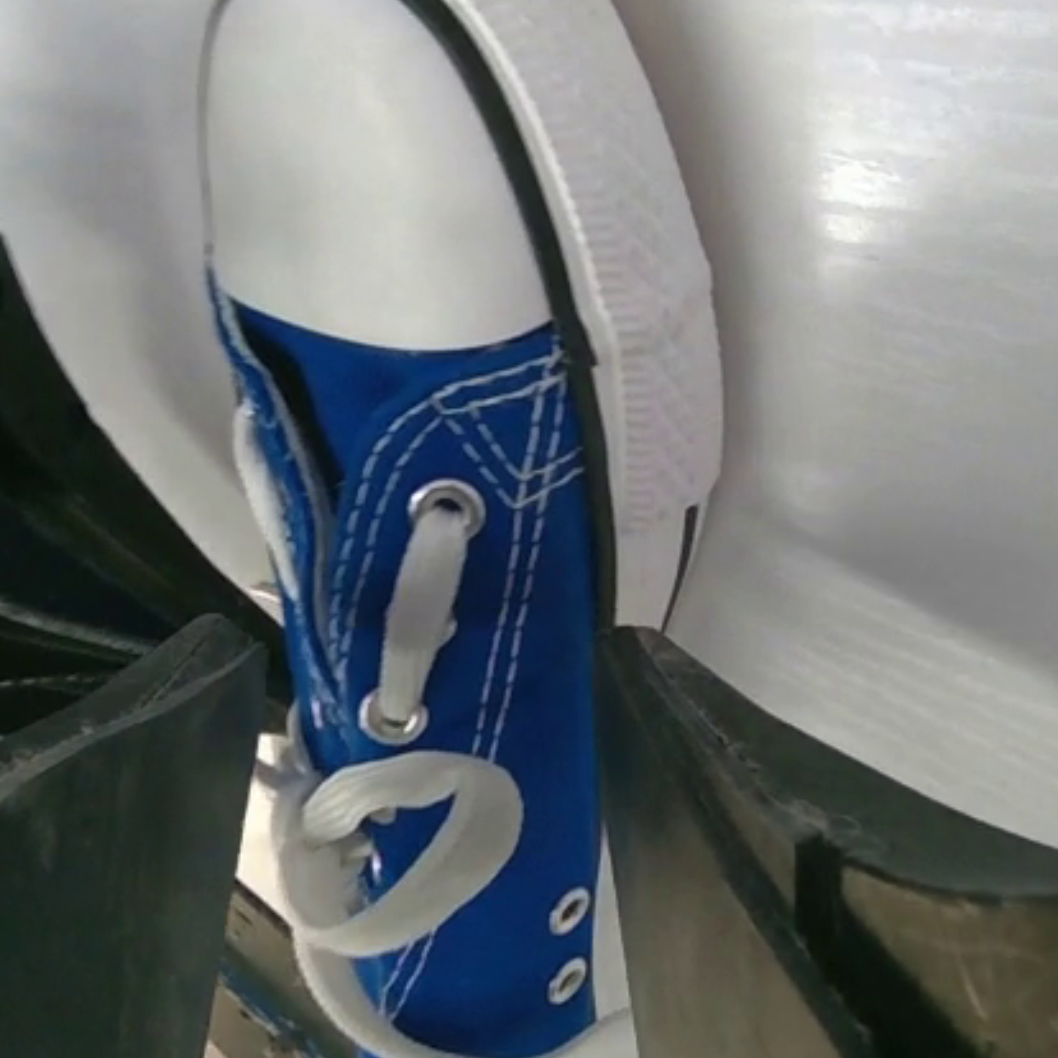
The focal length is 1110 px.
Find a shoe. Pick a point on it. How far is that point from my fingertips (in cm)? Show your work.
Where the fingertips would meet: pixel (422, 637), depth ≈ 14.9 cm
Shoe: pixel (461, 290), depth ≈ 13.5 cm
Ahead = object depth − fingertip depth = 13.5 − 14.9 = -1.4 cm
Right of the fingertips ≈ 0.5 cm
Down from the fingertips ≈ -4.4 cm
Total distance = √(ahead² + right² + down²) = √((-1.4)² + 0.5² + (-4.4)²) = 4.6 cm
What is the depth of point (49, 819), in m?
0.080
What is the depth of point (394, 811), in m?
0.165
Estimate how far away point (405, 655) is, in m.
0.155
